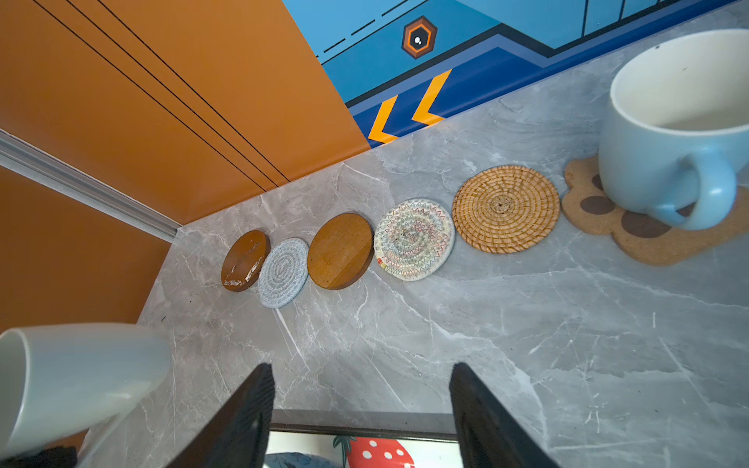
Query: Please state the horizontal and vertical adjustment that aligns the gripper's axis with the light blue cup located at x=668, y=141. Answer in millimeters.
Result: 183 mm right and 59 mm up.
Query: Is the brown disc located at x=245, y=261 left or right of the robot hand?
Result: Left.
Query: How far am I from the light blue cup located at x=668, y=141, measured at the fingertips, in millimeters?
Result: 216 mm.
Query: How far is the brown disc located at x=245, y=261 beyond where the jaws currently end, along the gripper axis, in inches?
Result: 13.0 in.
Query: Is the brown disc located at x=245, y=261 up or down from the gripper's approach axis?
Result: Down.
